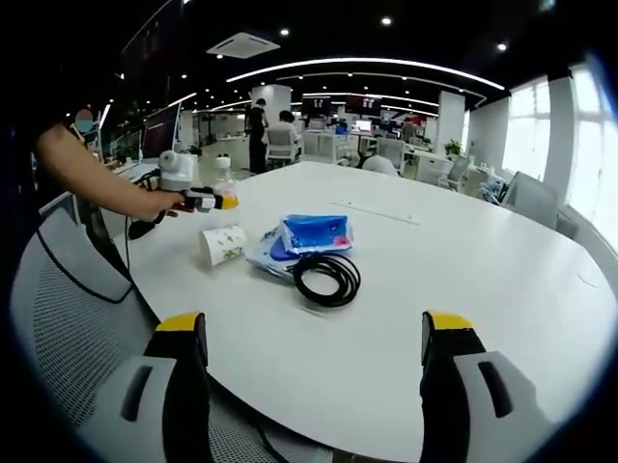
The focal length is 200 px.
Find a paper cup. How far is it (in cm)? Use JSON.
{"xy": [223, 246], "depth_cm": 34.2}
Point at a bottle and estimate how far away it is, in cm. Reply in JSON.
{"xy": [225, 180], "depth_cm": 42.1}
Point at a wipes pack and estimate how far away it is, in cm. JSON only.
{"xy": [314, 232], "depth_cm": 41.5}
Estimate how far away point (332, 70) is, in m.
4.118
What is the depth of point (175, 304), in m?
0.259
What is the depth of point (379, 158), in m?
2.444
